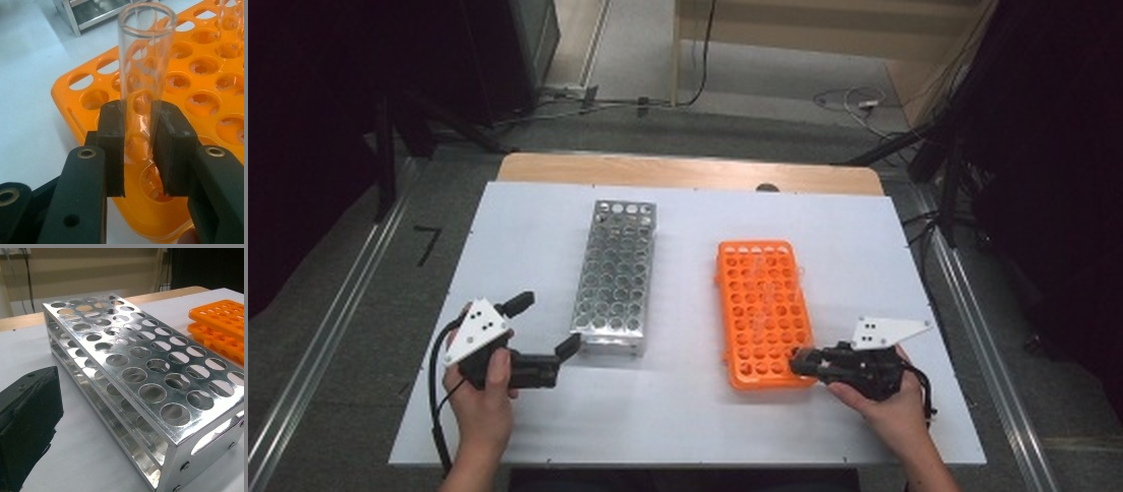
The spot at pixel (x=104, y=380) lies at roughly 21 cm from the camera.
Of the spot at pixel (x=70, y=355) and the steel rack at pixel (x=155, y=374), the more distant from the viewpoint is the spot at pixel (x=70, y=355).
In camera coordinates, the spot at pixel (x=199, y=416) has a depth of 14 cm.
